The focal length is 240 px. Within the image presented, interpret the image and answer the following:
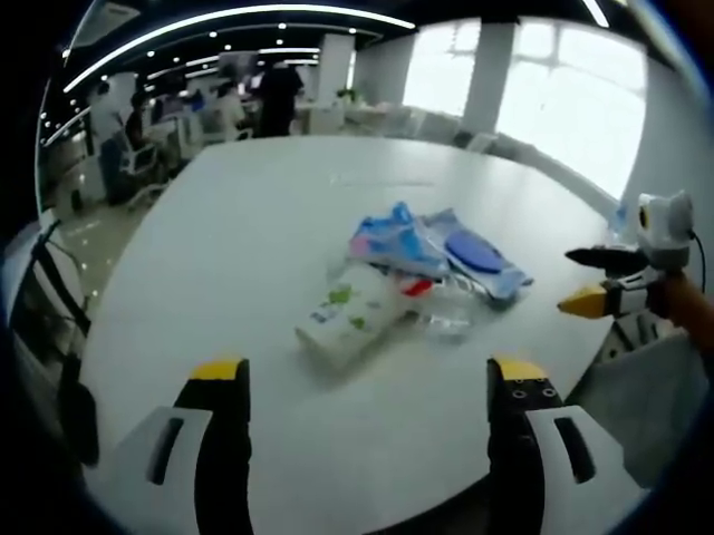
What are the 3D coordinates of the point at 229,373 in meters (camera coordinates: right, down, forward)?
(-0.058, 0.048, 0.079)

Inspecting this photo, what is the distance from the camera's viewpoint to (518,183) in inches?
35.10

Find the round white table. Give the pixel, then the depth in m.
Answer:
[257,212], 0.392 m

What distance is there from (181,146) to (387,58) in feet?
14.526

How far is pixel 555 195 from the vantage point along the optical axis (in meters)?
0.966

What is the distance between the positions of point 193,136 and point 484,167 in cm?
351.0

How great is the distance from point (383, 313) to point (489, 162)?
130.2 centimetres

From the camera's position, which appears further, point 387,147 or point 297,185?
point 387,147

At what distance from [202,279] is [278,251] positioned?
0.116 metres

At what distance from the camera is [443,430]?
0.532 ft

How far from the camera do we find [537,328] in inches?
10.30

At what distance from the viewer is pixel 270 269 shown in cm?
28.9

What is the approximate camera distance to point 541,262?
15.60 inches

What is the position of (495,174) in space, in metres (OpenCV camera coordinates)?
(0.586, -0.394, 0.910)

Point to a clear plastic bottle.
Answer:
(441, 323)

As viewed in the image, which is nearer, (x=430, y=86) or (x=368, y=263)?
(x=368, y=263)

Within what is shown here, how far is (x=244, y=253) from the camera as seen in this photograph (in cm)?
30.5

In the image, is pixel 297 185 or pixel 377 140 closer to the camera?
pixel 297 185

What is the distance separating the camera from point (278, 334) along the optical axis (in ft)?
0.722
